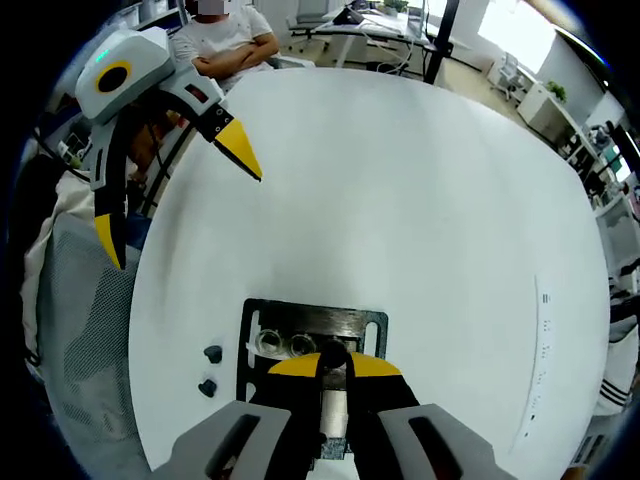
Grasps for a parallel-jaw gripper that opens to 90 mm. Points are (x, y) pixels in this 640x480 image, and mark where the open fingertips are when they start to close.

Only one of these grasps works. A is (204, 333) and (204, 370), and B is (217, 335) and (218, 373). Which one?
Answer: B

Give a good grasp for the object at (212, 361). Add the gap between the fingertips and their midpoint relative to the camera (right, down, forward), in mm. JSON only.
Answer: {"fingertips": [[209, 334], [222, 372]], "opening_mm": 41, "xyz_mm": [-116, 100, 173]}

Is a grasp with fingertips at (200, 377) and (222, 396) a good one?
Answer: Yes

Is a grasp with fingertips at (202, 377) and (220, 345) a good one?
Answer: No

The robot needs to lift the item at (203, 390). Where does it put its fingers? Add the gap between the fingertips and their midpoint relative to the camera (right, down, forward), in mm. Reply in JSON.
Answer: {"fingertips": [[205, 397], [216, 375]], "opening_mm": 35, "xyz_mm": [-124, 136, 161]}

